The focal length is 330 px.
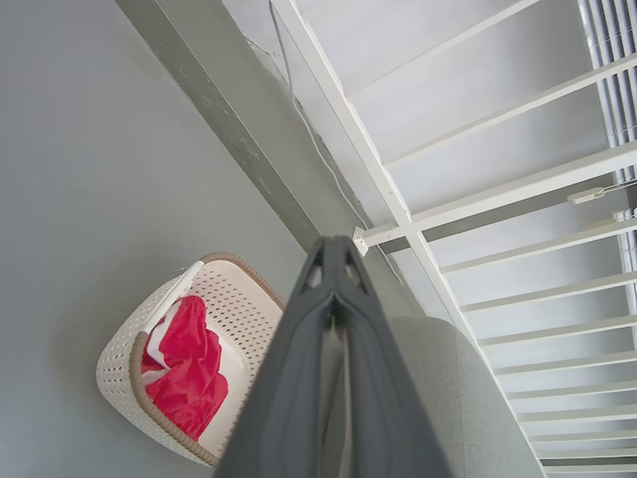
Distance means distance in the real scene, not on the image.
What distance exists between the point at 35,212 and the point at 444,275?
3.240ft

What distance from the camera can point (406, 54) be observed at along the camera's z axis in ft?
2.871

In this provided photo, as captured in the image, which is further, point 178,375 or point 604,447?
point 604,447

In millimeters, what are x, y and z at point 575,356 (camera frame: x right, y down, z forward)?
(934, 426, 1157)

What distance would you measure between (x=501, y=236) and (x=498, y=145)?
0.314 metres

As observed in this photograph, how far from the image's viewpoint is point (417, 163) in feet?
3.503

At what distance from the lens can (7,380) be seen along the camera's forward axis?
346 mm

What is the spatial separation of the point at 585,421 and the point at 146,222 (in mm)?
1649

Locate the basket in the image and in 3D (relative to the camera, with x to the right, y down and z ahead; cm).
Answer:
[129, 358], at (-19.2, 12.2, 33.2)

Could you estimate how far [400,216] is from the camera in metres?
0.908

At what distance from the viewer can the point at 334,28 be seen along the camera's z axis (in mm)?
877

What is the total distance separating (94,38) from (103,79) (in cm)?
8.2

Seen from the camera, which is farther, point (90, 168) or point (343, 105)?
point (343, 105)

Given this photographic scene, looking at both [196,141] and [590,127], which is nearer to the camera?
[196,141]

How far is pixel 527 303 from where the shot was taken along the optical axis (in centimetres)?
101.6

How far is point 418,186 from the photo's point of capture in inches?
44.19

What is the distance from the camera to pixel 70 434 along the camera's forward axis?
0.377m

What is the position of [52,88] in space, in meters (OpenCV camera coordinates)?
(-0.397, -0.225, 0.467)
